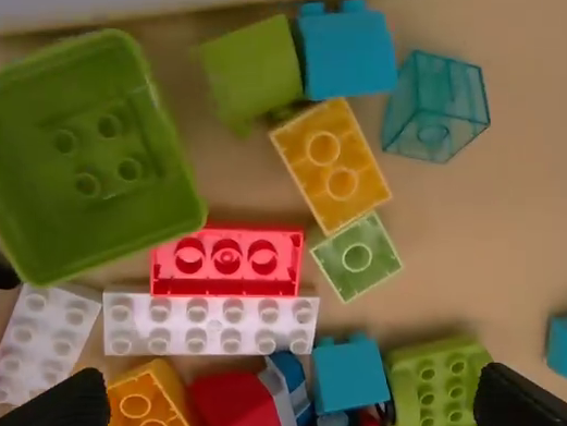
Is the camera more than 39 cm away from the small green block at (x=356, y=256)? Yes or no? no
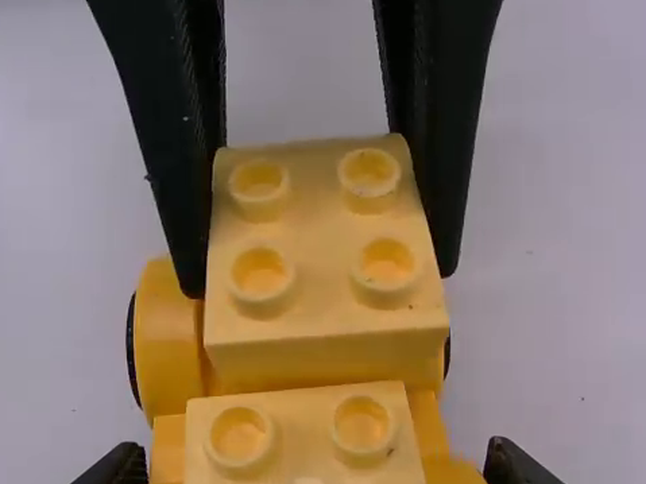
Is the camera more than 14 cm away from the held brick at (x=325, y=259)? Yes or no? no
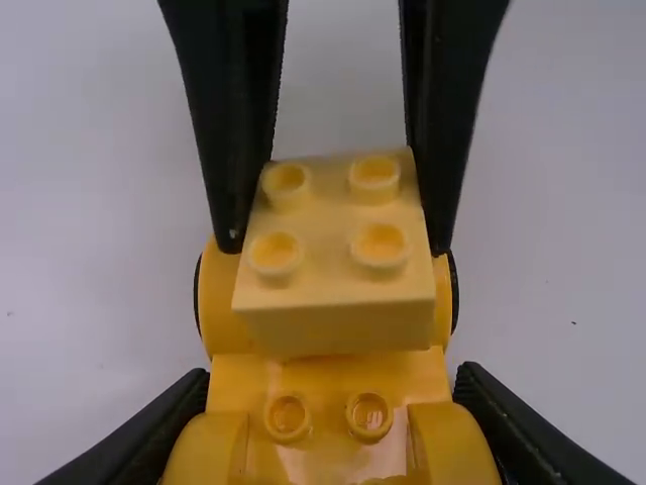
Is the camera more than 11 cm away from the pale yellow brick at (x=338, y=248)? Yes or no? no
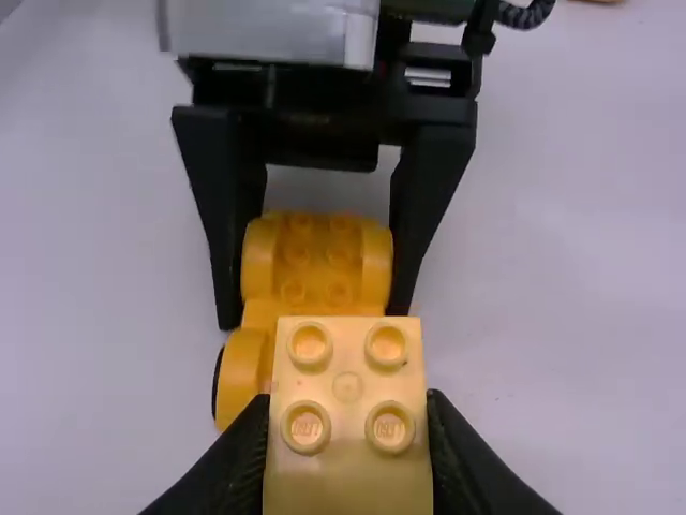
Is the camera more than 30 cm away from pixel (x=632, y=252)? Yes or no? no
